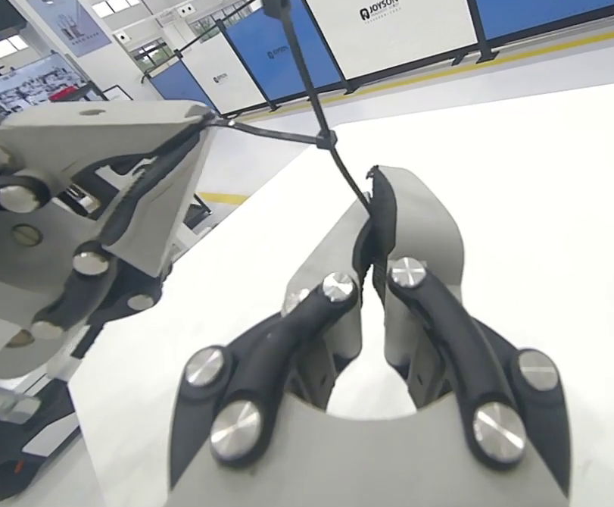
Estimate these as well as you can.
Input: With the surface at x=51, y=320 as zero, what's the depth of the surface at x=93, y=34 (m)? Answer in JSON.
Output: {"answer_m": 4.116}
Input: farther from camera: the surface at x=244, y=175 than the surface at x=155, y=338? Answer in JSON.
Output: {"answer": true}
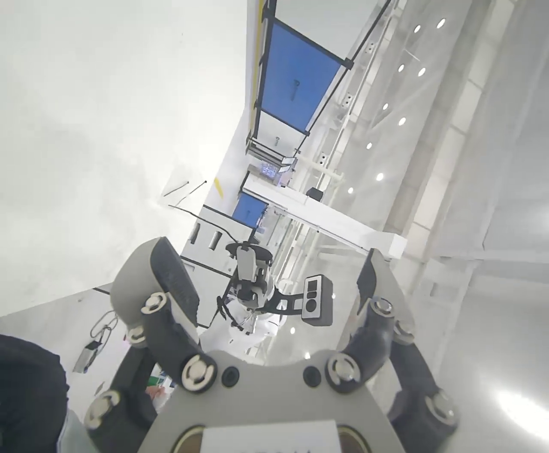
Input: With the surface at x=48, y=246 as zero, what's the depth of the surface at x=209, y=150 (m)? Answer in JSON.
Output: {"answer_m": 0.321}
Input: farther from camera: the surface at x=88, y=314 than the surface at x=158, y=288? Answer in JSON.
Output: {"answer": true}
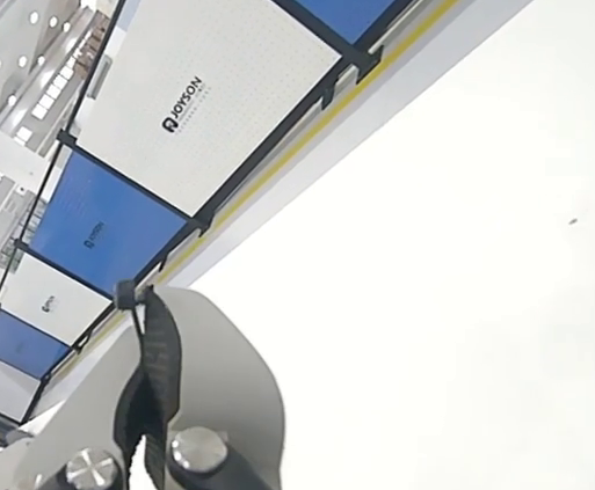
Input: farther from camera: the surface at x=188, y=268 than the surface at x=318, y=320? Answer in JSON.
Output: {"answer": true}
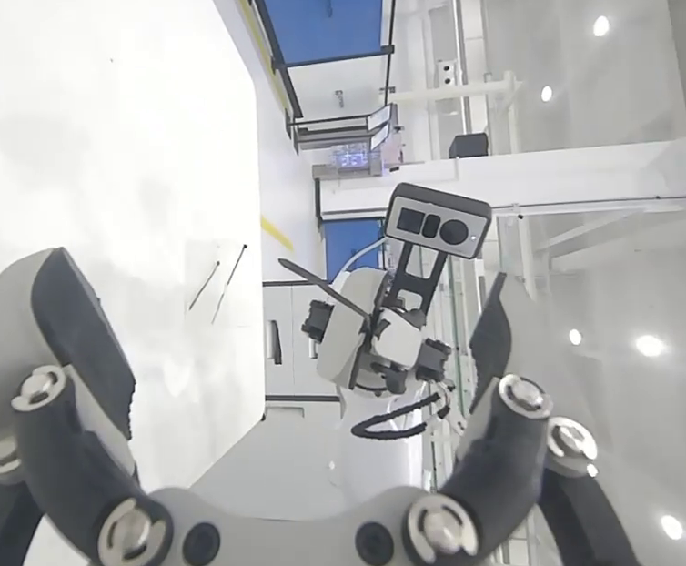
Input: farther from camera: the surface at x=589, y=372 than the surface at x=372, y=19? Answer in JSON.
Output: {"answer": true}
